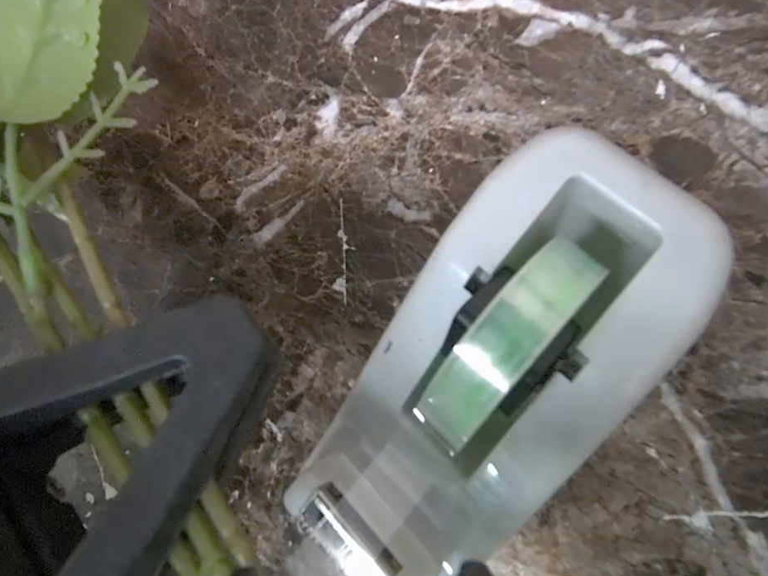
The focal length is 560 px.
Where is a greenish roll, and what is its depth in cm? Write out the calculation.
Pixel: (560, 276)
Endpoints: (431, 429), (582, 250)
Size in pixels = sqrt((582 - 431)**2 + (429 - 250)**2) = 234 px
Actual size ~ 4.6 cm
Depth = focal length * actual size / size in pixels = 560 * 4.6 / 234 = 11.0 cm
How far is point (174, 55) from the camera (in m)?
0.233
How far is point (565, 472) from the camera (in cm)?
12.1
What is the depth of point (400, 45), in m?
0.197
